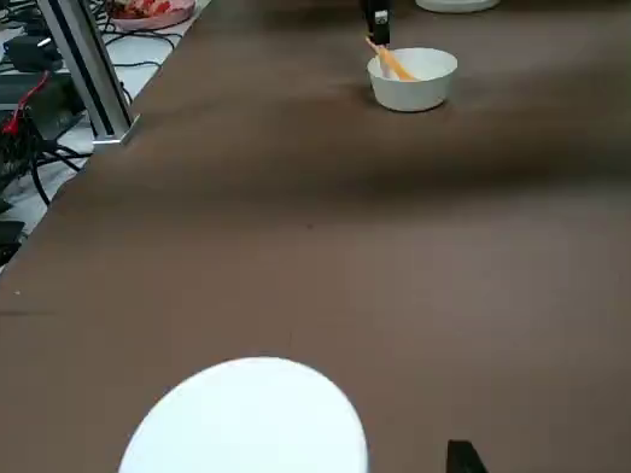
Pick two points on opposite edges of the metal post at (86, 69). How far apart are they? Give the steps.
Real size ≈ 4.9 cm
Endpoints: (71, 76), (109, 60)
Size in the image = √((109 − 71)² + (76 − 60)²) = 41 px
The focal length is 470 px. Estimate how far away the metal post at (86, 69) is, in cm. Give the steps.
Depth = focal length × real size ÷ size in the image = 470 × 4.9 ÷ 41 = 56.2 cm
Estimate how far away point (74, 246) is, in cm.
47.1
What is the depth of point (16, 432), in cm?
32.5
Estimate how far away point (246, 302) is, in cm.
39.6
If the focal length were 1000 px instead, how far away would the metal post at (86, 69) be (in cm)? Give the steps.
Depth = focal length × real size ÷ size in the image = 1000 × 4.9 ÷ 41 = 119.5 cm
